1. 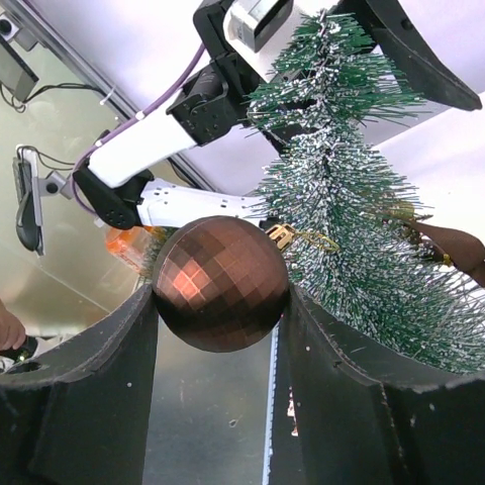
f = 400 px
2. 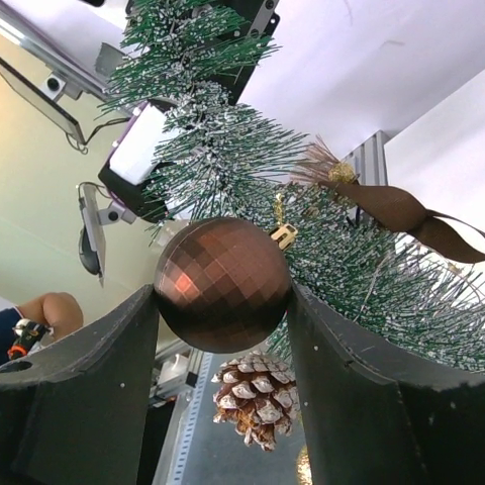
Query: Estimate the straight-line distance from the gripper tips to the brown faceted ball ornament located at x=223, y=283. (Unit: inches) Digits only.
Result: 0.9
